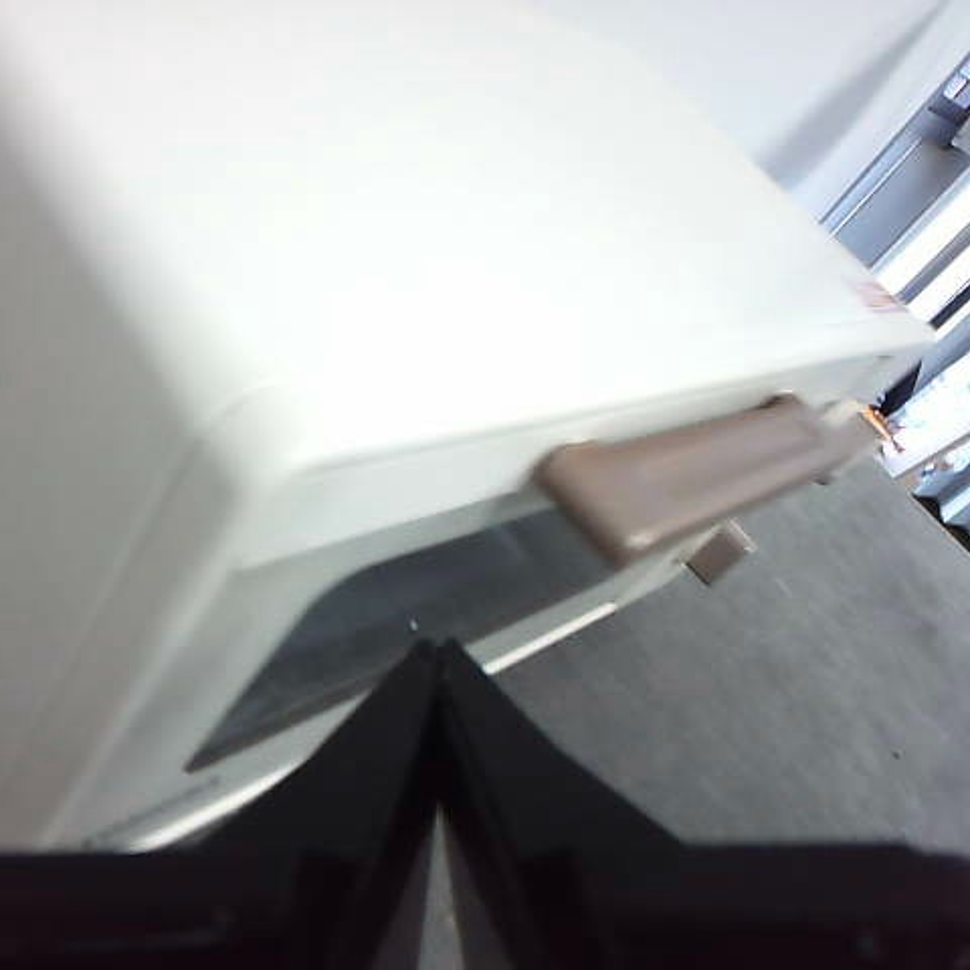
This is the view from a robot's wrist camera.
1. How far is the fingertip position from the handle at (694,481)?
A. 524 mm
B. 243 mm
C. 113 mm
C
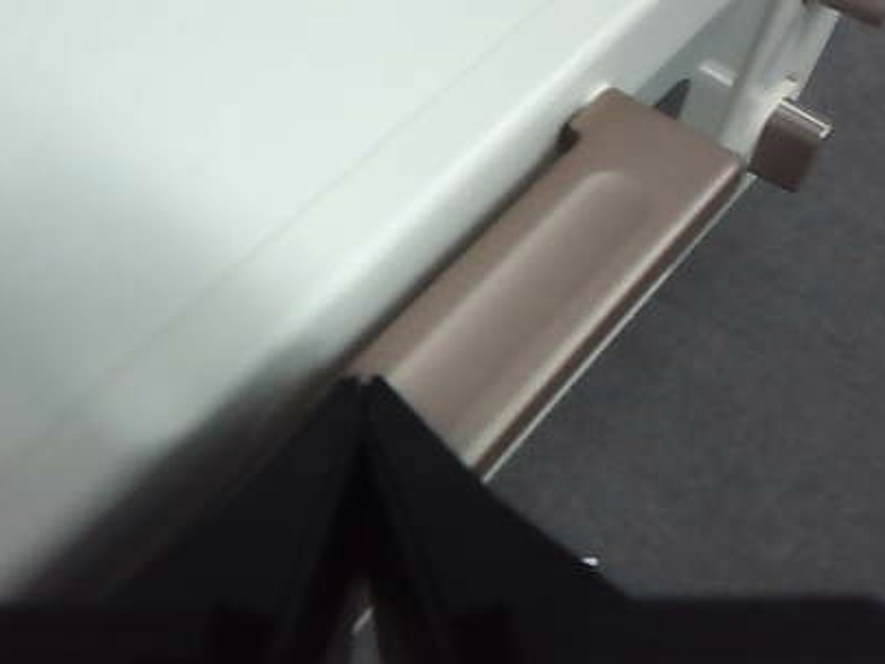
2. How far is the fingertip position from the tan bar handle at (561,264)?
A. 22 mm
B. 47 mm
B
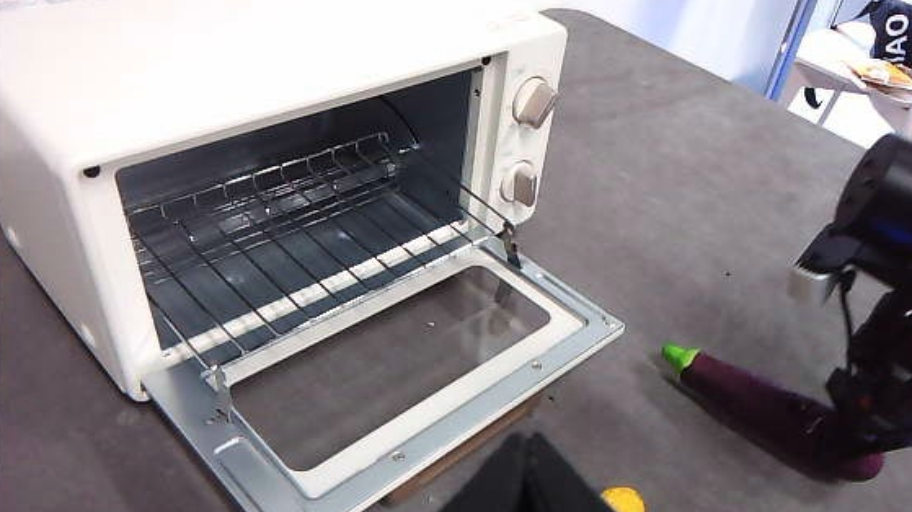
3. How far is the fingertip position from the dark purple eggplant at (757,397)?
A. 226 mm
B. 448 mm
B
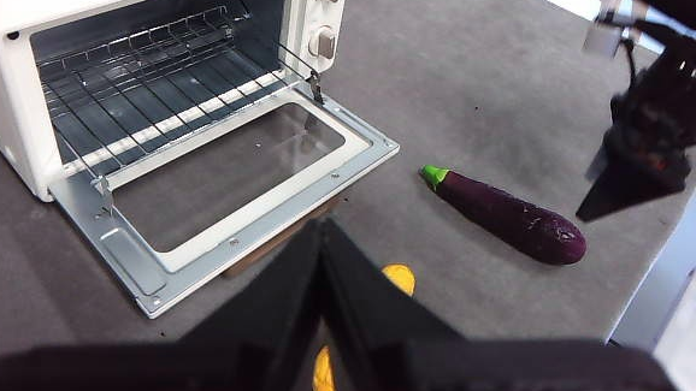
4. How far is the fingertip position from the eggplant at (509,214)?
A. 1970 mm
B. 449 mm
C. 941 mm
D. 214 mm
B
